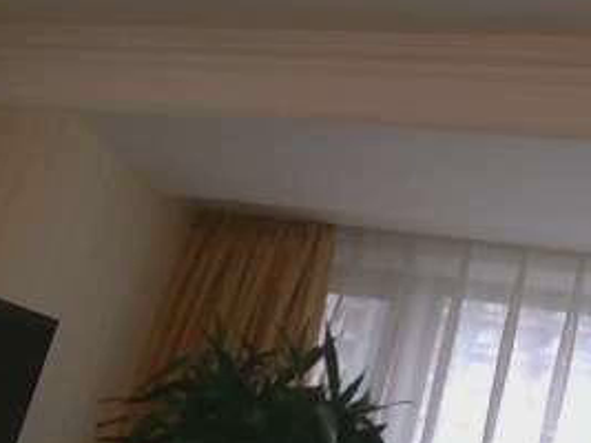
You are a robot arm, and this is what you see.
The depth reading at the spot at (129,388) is 9 ft.
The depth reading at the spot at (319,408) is 6 ft.
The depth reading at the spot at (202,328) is 9 ft.
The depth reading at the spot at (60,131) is 8 ft.
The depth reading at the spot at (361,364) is 9 ft.
